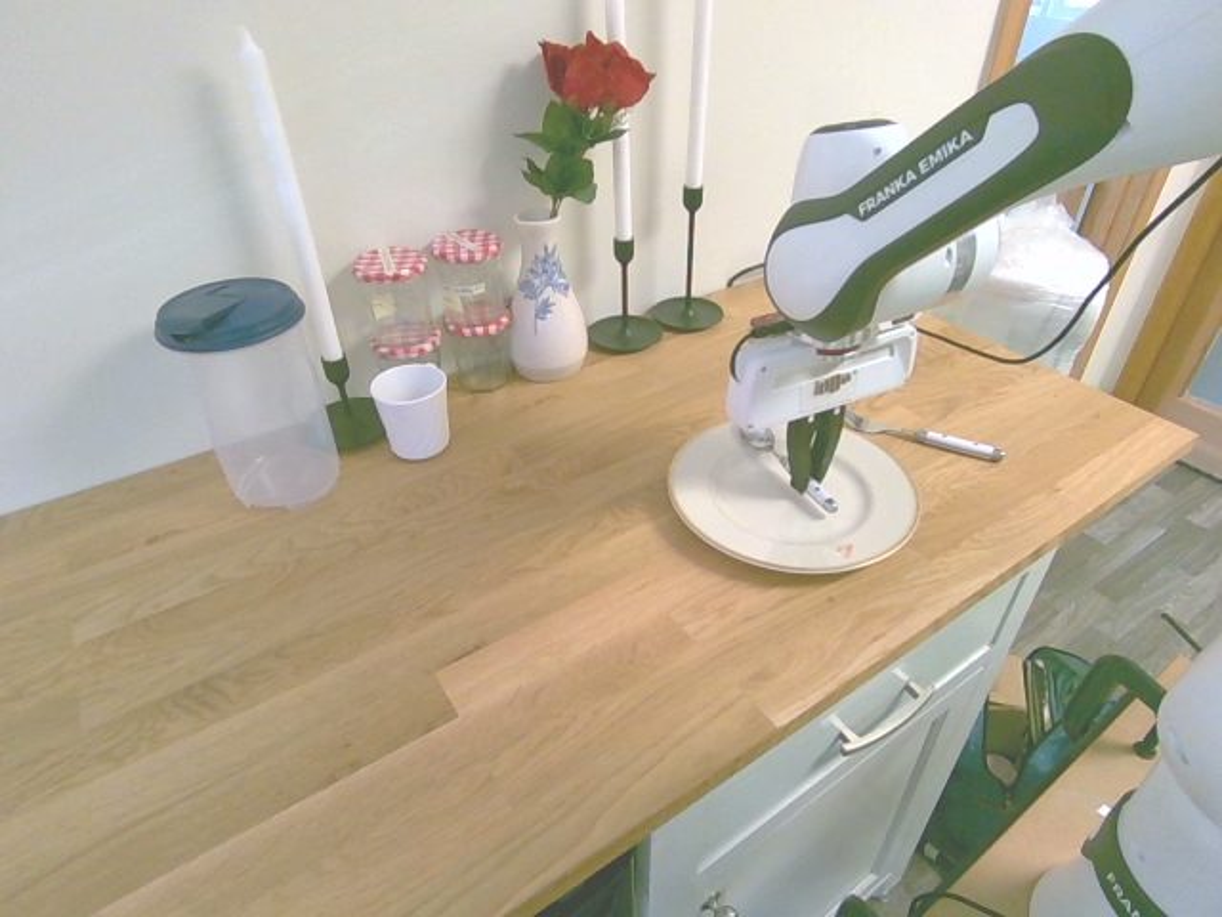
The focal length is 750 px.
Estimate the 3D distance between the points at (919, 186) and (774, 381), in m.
0.26
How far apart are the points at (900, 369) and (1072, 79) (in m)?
0.39
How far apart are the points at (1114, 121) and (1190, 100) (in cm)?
3.0
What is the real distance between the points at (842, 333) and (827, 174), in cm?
14.8
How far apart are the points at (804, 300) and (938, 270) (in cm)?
9.6
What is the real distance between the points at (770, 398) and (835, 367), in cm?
7.3
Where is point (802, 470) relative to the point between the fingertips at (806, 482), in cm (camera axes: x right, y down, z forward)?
-1.0, -1.2, -2.5
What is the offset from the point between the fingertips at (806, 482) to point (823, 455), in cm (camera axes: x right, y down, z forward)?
1.0, -2.8, -2.6
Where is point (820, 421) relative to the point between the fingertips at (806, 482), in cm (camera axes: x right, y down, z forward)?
0.3, -6.1, -4.0
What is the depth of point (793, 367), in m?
0.67
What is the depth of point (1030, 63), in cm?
37.3
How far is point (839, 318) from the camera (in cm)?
50.7
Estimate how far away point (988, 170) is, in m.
0.40
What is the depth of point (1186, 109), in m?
0.35
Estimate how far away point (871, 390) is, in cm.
72.5
